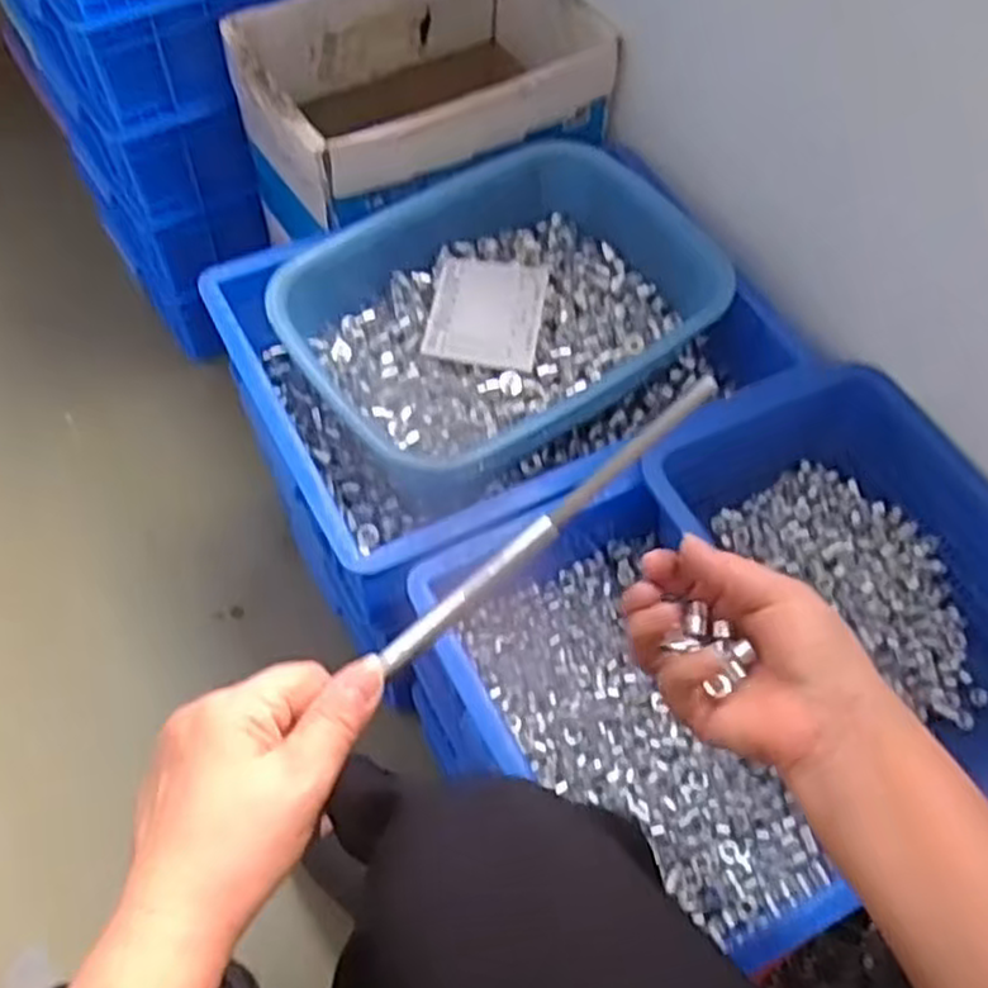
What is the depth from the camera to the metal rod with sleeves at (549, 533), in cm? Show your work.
Opposite edges: (382, 668), (717, 384)
Actual size across the view ≈ 18.8 cm
Apparent size = √((717 - 382)² + (668 - 384)²) = 439 px
Focal length ≈ 920 px
Depth = focal length · actual size / apparent size = 920 · 18.8 / 439 = 39.4 cm
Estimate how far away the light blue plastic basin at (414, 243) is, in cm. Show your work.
Opposite edges: (333, 415), (657, 191)
Actual size across the view ≈ 32.9 cm
Apparent size = √((657 - 333)² + (415 - 191)²) = 394 px
Depth = focal length · actual size / apparent size = 920 · 32.9 / 394 = 76.8 cm
